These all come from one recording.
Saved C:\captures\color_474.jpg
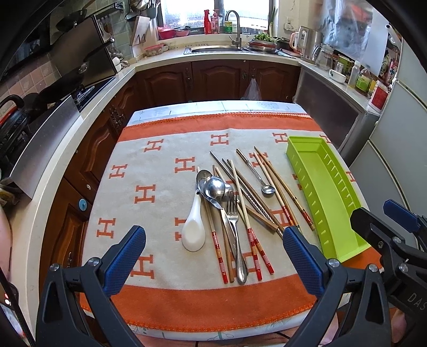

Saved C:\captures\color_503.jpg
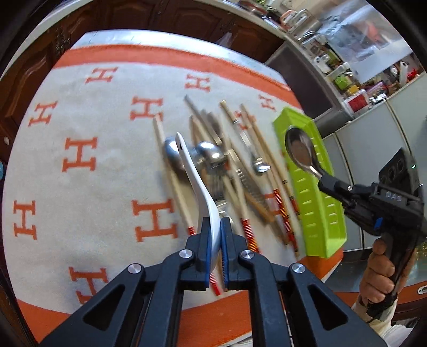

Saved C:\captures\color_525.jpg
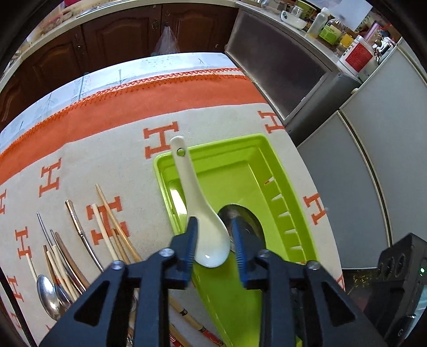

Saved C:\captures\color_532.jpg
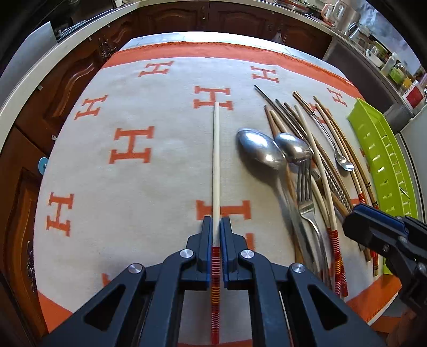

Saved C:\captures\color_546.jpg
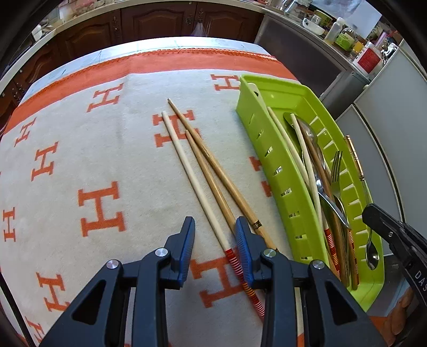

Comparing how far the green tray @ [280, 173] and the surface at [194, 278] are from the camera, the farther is the green tray @ [280, 173].
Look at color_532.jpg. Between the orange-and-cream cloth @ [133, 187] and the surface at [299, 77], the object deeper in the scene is the surface at [299, 77].
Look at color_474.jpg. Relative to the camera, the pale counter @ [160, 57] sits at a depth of 824 mm.
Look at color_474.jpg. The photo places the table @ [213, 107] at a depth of 525 mm.
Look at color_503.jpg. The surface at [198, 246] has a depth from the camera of 86 mm.
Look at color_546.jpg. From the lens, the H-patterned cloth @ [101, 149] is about 135 mm away.
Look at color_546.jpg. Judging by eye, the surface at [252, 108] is 148 mm from the camera.
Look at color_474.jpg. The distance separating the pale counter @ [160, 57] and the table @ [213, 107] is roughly 737 mm.
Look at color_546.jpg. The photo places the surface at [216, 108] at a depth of 181 mm.
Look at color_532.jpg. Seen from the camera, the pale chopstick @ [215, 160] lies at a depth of 148 mm.
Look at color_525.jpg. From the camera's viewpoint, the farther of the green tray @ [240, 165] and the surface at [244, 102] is the surface at [244, 102].
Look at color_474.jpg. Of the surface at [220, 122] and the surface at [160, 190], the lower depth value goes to the surface at [160, 190].
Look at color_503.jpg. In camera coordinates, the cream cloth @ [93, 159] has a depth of 149 mm.
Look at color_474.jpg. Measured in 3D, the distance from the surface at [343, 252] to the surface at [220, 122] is 454 mm.
